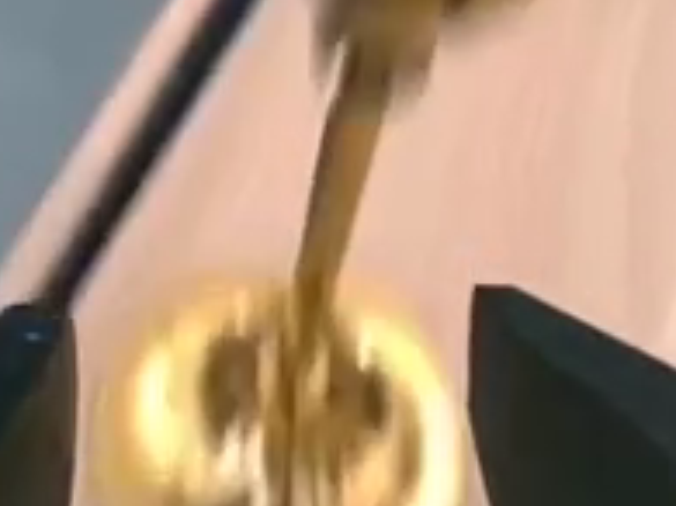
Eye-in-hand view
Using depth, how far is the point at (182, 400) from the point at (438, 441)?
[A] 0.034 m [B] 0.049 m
B
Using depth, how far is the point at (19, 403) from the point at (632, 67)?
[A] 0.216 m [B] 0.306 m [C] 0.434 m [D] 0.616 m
A
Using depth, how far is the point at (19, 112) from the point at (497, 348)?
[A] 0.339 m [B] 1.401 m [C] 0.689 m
B
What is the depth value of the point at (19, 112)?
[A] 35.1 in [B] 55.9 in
B
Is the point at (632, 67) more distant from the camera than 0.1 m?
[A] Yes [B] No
A
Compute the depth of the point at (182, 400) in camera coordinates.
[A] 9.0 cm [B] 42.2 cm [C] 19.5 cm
C
